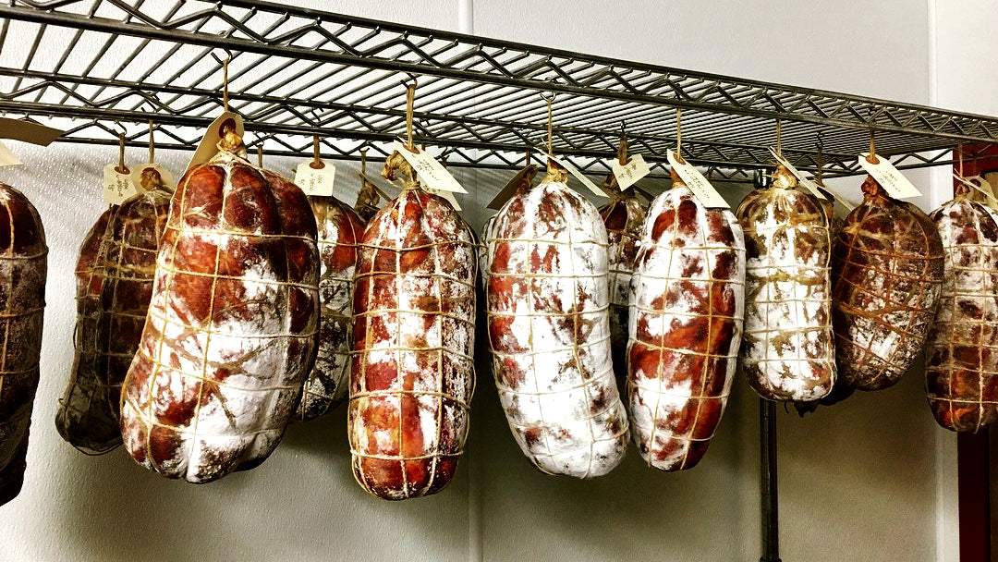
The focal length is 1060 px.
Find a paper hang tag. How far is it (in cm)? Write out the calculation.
Location: (429, 170)
Opposite edges: (395, 142), (465, 192)
Span in pixels = √((465 − 395)² + (192 − 142)²) = 86 px
Actual span ≈ 7.8 cm
Distance from the camera = focal length × actual span ÷ span in pixels = 1060 × 7.8 ÷ 86 = 96.1 cm
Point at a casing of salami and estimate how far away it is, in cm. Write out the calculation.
Location: (225, 323)
Opposite edges: (192, 482), (240, 140)
Span in pixels = √((240 − 192)² + (482 − 140)²) = 345 px
Actual span ≈ 27.8 cm
Distance from the camera = focal length × actual span ÷ span in pixels = 1060 × 27.8 ÷ 345 = 85.4 cm
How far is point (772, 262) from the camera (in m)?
1.131
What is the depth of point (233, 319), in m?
0.851
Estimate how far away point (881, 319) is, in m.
1.202
